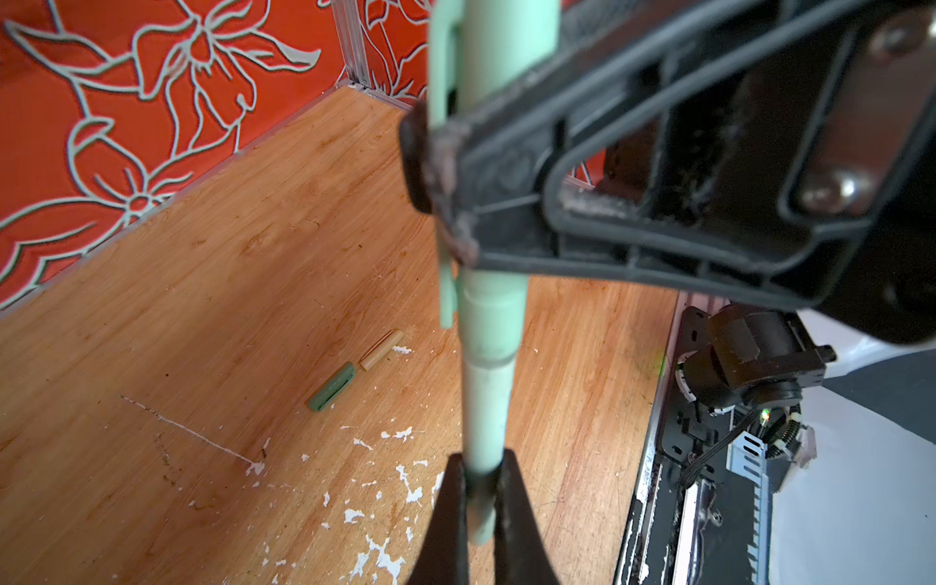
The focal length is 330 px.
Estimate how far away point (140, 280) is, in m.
0.42
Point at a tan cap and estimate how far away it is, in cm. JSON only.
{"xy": [380, 349], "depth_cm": 39.2}
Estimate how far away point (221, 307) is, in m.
0.41
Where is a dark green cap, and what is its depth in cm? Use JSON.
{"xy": [333, 386], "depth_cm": 36.3}
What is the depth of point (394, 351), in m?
0.40
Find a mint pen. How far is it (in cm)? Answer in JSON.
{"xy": [486, 404], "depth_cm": 7.3}
